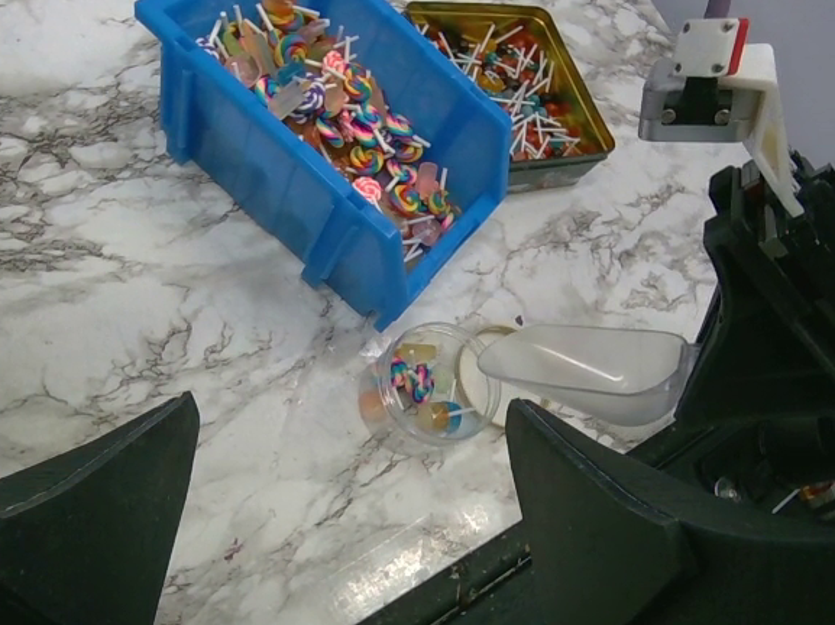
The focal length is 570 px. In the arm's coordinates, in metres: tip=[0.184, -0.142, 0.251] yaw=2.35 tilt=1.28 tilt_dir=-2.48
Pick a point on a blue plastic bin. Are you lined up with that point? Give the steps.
Blue plastic bin: at (219, 126)
Where the gripper would land if lowered vertically: (237, 504)
Error right in the picture ≈ -0.040 m
Error up in the picture ≈ 0.227 m
Picture right, in the arm's axes = (cos(yaw), sin(yaw)) = (cos(2.35), sin(2.35)) = (-0.703, 0.711)
Picture up, in the arm's axes = (-sin(yaw), cos(yaw)) = (-0.711, -0.703)
Move = error right * picture right + error up * picture up = -0.040 * (-0.703, 0.711) + 0.227 * (-0.711, -0.703) = (-0.133, -0.188) m
Goal = tip + move = (0.184, -0.142) + (-0.133, -0.188) = (0.051, -0.330) m
Length of the move = sqrt((-0.133)^2 + (-0.188)^2) = 0.230 m
Lined up (within 0.02 m)? 0.230 >= 0.02, so no
